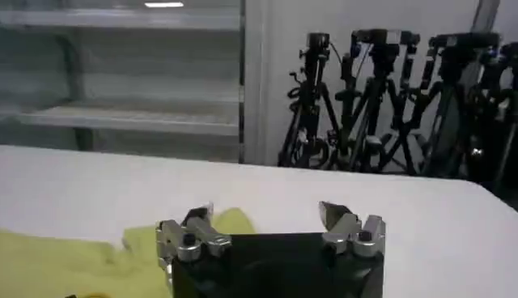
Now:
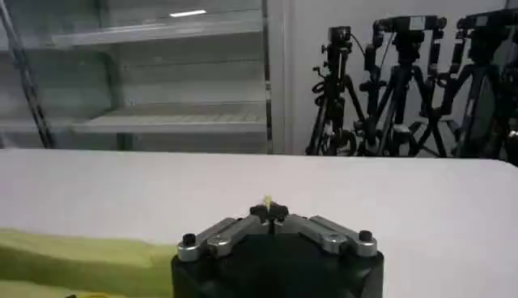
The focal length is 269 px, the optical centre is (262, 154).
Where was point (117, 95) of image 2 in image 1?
[77, 85]
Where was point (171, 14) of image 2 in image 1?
[145, 4]
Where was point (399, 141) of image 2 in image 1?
[370, 152]
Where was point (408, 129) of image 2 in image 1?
[379, 141]
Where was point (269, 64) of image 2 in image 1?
[244, 65]
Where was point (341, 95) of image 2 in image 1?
[316, 102]
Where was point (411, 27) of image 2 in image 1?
[387, 41]
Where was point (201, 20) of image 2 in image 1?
[176, 12]
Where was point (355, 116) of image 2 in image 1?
[329, 124]
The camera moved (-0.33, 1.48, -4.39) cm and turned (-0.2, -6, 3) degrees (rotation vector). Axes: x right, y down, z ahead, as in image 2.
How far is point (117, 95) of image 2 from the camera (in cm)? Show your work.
In image 1: (77, 85)
Lens distortion: small
Without the rotation = (77, 85) rotated by (0.2, 6, -3) degrees = (113, 97)
Disparity in x = 113 - 117 = -4 px, too small to triangulate
Depth ~ 147.8 cm
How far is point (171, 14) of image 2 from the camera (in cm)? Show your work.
In image 1: (145, 4)
Lens distortion: small
Without the rotation = (145, 4) rotated by (0.2, 6, -3) degrees = (170, 14)
Disparity in x = 170 - 171 = -1 px, too small to triangulate
Depth ~ 131.0 cm
